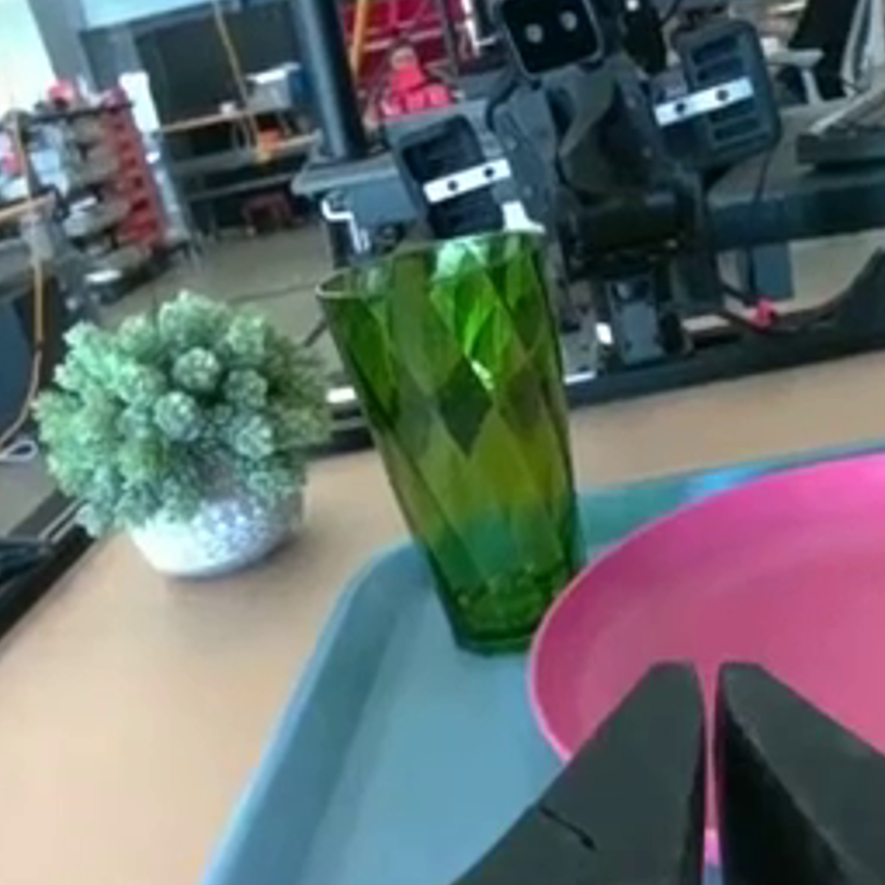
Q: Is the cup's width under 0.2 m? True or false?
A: True.
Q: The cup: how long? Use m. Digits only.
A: 0.161
